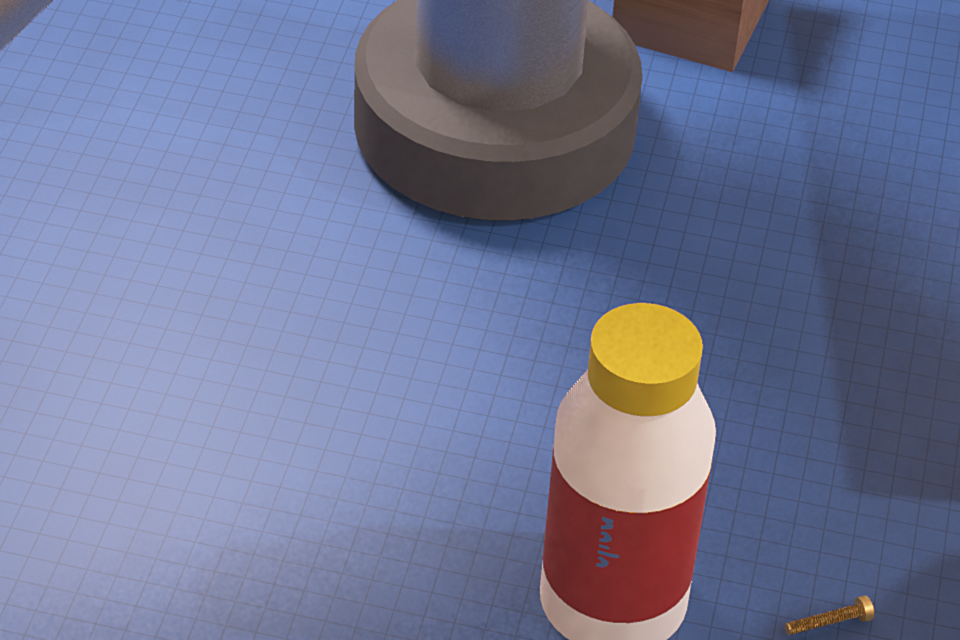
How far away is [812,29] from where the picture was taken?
3.026 feet

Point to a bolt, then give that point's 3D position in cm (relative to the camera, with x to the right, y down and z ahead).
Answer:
(833, 616), at (10.5, 8.8, 71.8)

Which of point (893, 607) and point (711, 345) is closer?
point (893, 607)

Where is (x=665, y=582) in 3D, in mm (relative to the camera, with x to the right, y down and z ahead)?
(53, 75, 693)

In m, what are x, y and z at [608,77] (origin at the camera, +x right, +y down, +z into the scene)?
(0.045, -0.084, 0.842)

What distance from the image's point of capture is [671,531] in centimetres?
67.6

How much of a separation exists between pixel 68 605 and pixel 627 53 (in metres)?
0.28

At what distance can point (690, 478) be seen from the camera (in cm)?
66.3

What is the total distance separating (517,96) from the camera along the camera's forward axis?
2.702 feet

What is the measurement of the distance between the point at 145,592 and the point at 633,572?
148 mm

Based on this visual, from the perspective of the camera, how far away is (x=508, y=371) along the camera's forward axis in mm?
790

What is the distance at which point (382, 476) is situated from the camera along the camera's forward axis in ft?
2.48

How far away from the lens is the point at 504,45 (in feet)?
2.65

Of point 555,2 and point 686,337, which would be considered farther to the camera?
point 555,2

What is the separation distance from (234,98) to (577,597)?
26.9 cm

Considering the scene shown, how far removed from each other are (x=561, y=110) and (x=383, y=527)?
17.1cm

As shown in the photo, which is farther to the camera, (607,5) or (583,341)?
(607,5)

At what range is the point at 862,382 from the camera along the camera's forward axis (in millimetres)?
793
